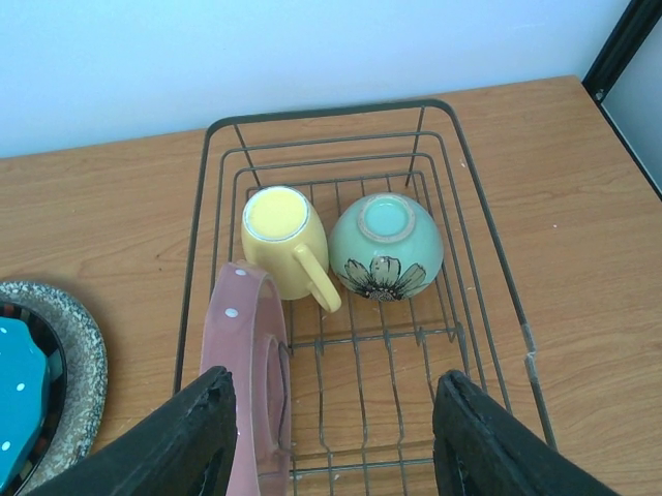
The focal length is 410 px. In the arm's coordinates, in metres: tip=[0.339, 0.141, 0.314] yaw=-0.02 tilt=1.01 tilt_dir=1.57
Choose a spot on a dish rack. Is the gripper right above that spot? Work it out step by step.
Dish rack: at (368, 361)
Spot straight below the gripper: (354, 455)
Error right in the picture ≈ 0.017 m
Error up in the picture ≈ 0.083 m
Picture right, in the arm's axes = (cos(yaw), sin(yaw)) = (cos(-0.02), sin(-0.02)) = (1.000, -0.020)
Picture up, in the arm's axes = (-sin(yaw), cos(yaw)) = (0.020, 1.000)
Move = error right · picture right + error up · picture up = 0.017 · (1.000, -0.020) + 0.083 · (0.020, 1.000) = (0.019, 0.083) m
Goal = tip + move = (0.339, 0.141) + (0.019, 0.083) = (0.358, 0.224) m
Length of the move = √(0.019² + 0.083²) = 0.085 m
Lined up (within 0.02 m)? 0.085 ≥ 0.02, so no
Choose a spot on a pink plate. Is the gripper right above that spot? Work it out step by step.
Pink plate: at (244, 340)
Spot straight below the gripper: (354, 455)
Error right in the picture ≈ -0.057 m
Error up in the picture ≈ 0.048 m
Picture right, in the arm's axes = (cos(yaw), sin(yaw)) = (cos(-0.02), sin(-0.02)) = (1.000, -0.020)
Picture up, in the arm's axes = (-sin(yaw), cos(yaw)) = (0.020, 1.000)
Move = error right · picture right + error up · picture up = -0.057 · (1.000, -0.020) + 0.048 · (0.020, 1.000) = (-0.056, 0.049) m
Goal = tip + move = (0.339, 0.141) + (-0.056, 0.049) = (0.283, 0.190) m
Length of the move = √((-0.056)² + 0.049²) = 0.074 m
Lined up (within 0.02 m)? 0.074 ≥ 0.02, so no
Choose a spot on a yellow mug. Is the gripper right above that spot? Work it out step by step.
Yellow mug: at (283, 238)
Spot straight below the gripper: (354, 455)
Error right in the picture ≈ -0.051 m
Error up in the picture ≈ 0.154 m
Picture right, in the arm's axes = (cos(yaw), sin(yaw)) = (cos(-0.02), sin(-0.02)) = (1.000, -0.020)
Picture up, in the arm's axes = (-sin(yaw), cos(yaw)) = (0.020, 1.000)
Move = error right · picture right + error up · picture up = -0.051 · (1.000, -0.020) + 0.154 · (0.020, 1.000) = (-0.048, 0.155) m
Goal = tip + move = (0.339, 0.141) + (-0.048, 0.155) = (0.291, 0.296) m
Length of the move = √((-0.048)² + 0.155²) = 0.162 m
Lined up (within 0.02 m)? 0.162 ≥ 0.02, so no
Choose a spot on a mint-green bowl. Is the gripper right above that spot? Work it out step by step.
Mint-green bowl: at (385, 242)
Spot straight below the gripper: (354, 455)
Error right in the picture ≈ 0.035 m
Error up in the picture ≈ 0.169 m
Picture right, in the arm's axes = (cos(yaw), sin(yaw)) = (cos(-0.02), sin(-0.02)) = (1.000, -0.020)
Picture up, in the arm's axes = (-sin(yaw), cos(yaw)) = (0.020, 1.000)
Move = error right · picture right + error up · picture up = 0.035 · (1.000, -0.020) + 0.169 · (0.020, 1.000) = (0.038, 0.168) m
Goal = tip + move = (0.339, 0.141) + (0.038, 0.168) = (0.377, 0.309) m
Length of the move = √(0.038² + 0.168²) = 0.172 m
Lined up (within 0.02 m)? 0.172 ≥ 0.02, so no
